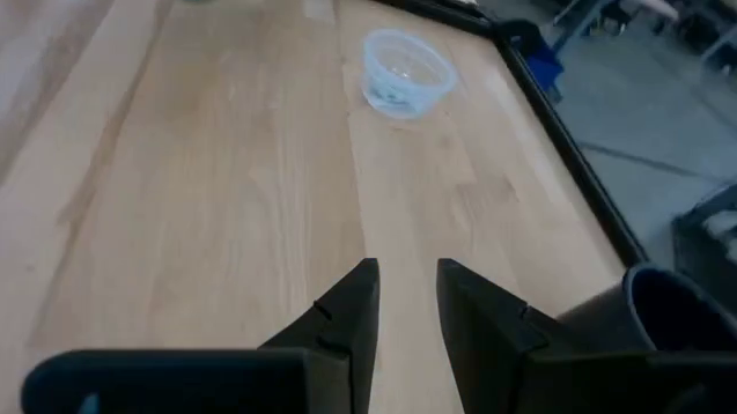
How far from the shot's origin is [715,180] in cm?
290.7

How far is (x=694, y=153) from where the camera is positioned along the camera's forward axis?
310.4 centimetres

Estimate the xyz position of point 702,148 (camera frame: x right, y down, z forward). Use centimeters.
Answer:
(293.4, -51.3, 323.2)

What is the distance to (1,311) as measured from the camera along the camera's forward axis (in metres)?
0.192

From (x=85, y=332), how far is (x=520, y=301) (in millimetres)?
227

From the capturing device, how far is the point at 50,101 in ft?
0.906

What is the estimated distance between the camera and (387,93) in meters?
0.391

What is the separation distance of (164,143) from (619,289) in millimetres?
344

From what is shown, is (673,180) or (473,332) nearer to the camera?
(473,332)

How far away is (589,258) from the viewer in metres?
0.391

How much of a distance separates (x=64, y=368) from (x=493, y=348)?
0.202ft

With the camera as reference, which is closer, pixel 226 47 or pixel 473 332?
pixel 473 332

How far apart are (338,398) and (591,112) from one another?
3394 millimetres

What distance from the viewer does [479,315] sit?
7.3 cm

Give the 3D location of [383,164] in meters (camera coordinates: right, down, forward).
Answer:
(0.015, -0.041, 0.363)

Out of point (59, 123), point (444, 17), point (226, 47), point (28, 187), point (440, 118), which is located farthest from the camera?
point (444, 17)

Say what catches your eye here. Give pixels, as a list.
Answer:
- bin (405, 69)

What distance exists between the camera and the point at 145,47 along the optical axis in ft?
1.135
